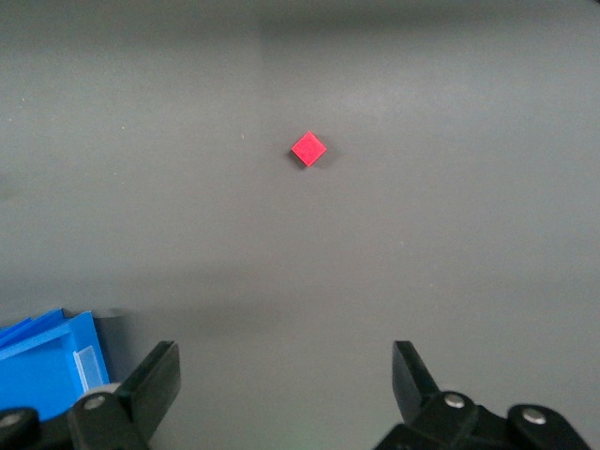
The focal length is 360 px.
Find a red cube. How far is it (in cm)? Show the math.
Location: (308, 148)
Edge pixels: (298, 159), (319, 139)
Size in pixels = sqrt((319 - 298)**2 + (159 - 139)**2) = 29 px
Real size ~ 4.2 cm
Distance from the camera = focal length * real size / size in pixels = 360 * 4.2 / 29 = 52.1 cm
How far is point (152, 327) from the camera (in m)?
0.595
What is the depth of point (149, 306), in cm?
58.8
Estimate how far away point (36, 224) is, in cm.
56.3
